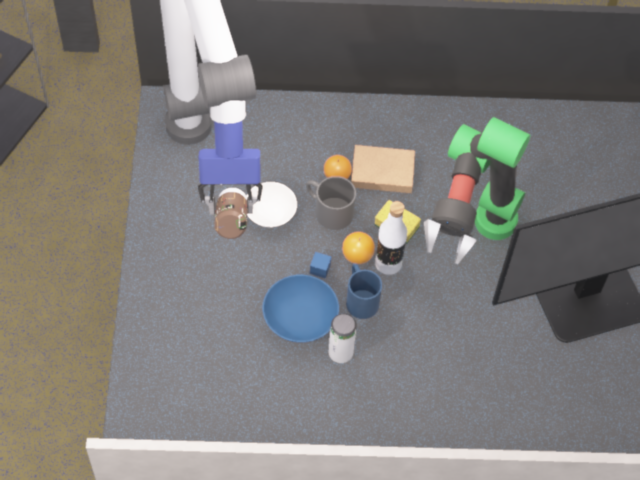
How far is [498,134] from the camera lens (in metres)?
2.547

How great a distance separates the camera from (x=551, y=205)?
3041mm

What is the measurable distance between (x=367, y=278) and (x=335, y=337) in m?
0.195

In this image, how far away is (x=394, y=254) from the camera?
2856mm

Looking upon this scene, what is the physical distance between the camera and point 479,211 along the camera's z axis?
298.4 cm

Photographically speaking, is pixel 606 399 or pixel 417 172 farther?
pixel 417 172

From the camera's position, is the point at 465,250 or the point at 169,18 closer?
the point at 465,250

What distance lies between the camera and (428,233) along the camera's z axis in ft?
8.437

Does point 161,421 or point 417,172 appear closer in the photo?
point 161,421

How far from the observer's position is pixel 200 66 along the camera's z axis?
7.841 feet

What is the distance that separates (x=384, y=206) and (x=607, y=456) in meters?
0.765

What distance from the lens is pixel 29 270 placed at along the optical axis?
3642 mm

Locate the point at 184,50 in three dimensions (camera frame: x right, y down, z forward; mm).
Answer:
(-295, -413, 2865)

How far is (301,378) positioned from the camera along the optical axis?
9.161ft

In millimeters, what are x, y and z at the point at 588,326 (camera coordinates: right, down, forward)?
(586, 189, 2868)

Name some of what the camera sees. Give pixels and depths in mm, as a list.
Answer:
- bowl [273,205]: 3011 mm

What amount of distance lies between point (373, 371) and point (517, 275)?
0.378 m

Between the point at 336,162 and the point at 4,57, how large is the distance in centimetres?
117.3
